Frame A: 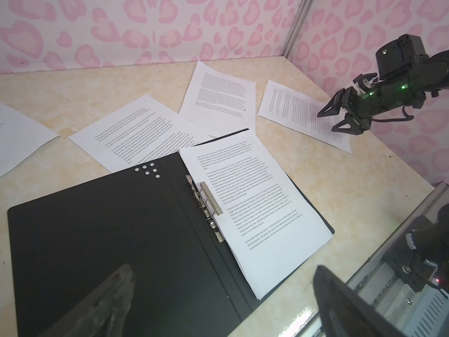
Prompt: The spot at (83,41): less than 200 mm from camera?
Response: no

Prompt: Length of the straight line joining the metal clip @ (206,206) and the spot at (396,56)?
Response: 492 mm

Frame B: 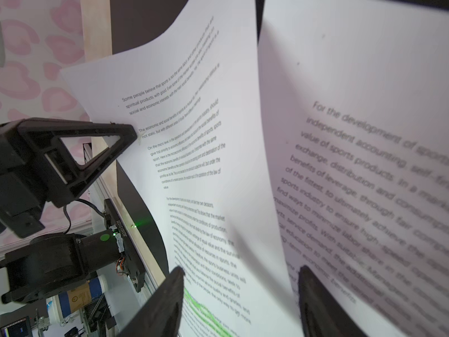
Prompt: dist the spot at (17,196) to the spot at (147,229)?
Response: 172 mm

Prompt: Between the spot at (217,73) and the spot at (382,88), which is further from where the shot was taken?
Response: the spot at (217,73)

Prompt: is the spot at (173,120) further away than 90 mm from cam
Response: yes

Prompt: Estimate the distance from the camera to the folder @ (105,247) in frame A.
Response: 284 mm

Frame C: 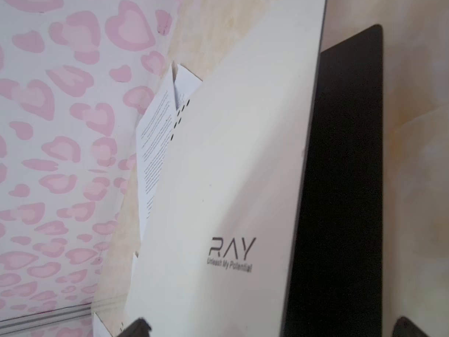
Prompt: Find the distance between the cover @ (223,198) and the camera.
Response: 168 mm

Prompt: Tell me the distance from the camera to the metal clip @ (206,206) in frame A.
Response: 355 mm

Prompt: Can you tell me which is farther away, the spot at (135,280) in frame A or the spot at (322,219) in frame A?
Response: the spot at (322,219) in frame A

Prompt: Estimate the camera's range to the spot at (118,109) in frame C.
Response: 561 mm

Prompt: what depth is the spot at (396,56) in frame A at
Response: 401 mm

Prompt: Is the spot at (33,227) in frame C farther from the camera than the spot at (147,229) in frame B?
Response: yes

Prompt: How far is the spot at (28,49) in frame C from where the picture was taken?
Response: 464 mm

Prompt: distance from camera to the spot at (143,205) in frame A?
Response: 332 mm

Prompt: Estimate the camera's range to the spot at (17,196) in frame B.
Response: 141 mm

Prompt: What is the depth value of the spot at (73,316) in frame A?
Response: 63 mm

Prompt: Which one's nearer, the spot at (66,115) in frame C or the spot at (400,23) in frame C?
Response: the spot at (400,23) in frame C

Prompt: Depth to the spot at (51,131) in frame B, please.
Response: 158 mm

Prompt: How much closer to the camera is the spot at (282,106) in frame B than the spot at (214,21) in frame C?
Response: 255 mm

